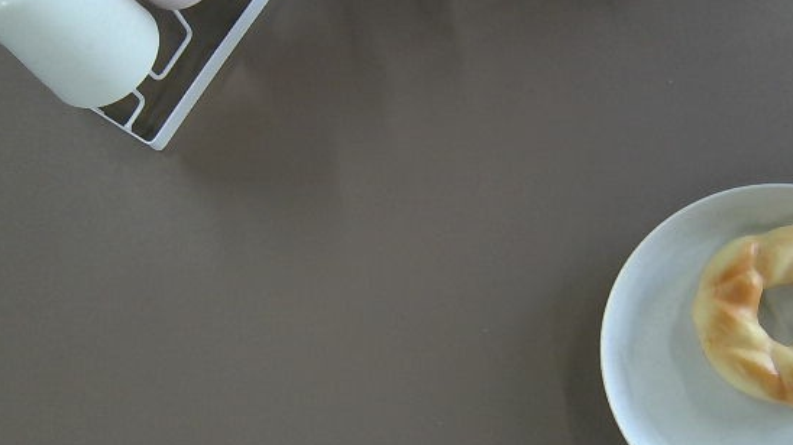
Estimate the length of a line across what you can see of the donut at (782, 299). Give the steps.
Physical span ≈ 9.8 cm
Endpoints: (782, 227), (782, 402)
Span in pixels = 402 - 227 = 175 px
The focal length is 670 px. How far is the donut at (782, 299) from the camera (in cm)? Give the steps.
Depth = focal length · physical span / span in pixels = 670 · 9.8 / 175 = 37.5 cm
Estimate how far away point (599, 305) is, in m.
0.416
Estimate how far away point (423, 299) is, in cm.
43.1
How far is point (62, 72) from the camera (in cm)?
37.2
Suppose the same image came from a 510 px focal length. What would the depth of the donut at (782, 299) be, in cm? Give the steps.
Depth = focal length · physical span / span in pixels = 510 · 9.8 / 175 = 28.6 cm
